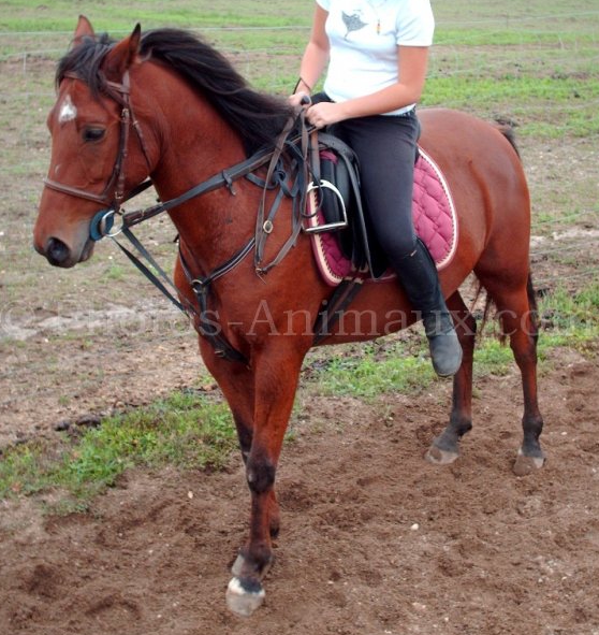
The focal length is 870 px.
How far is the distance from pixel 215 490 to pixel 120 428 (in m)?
0.79

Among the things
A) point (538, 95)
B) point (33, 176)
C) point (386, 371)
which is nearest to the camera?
point (386, 371)

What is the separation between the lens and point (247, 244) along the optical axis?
366 cm

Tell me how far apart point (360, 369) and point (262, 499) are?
85.2 inches

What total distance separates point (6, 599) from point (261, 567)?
1.14 meters

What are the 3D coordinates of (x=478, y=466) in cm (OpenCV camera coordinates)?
(105, 88, 512)

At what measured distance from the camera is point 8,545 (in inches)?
168

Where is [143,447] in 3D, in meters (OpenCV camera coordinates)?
(-0.92, 0.76, 5.09)

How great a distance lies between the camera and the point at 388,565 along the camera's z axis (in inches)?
165

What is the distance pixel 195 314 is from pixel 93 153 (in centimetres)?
98

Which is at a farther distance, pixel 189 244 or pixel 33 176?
pixel 33 176

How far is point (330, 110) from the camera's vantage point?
3.79 m

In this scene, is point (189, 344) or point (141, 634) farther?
point (189, 344)

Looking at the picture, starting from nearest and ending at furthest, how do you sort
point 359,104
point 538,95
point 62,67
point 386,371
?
point 62,67
point 359,104
point 386,371
point 538,95

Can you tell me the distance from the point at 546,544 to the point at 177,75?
2.85 meters

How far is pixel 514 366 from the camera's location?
6.21 metres

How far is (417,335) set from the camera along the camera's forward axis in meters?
6.61

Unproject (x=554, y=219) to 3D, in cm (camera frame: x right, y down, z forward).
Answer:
(257, -99, 876)

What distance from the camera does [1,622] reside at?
3.73m

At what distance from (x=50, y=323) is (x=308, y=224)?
344 centimetres

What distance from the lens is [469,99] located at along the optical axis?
510 inches

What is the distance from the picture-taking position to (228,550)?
4313 millimetres
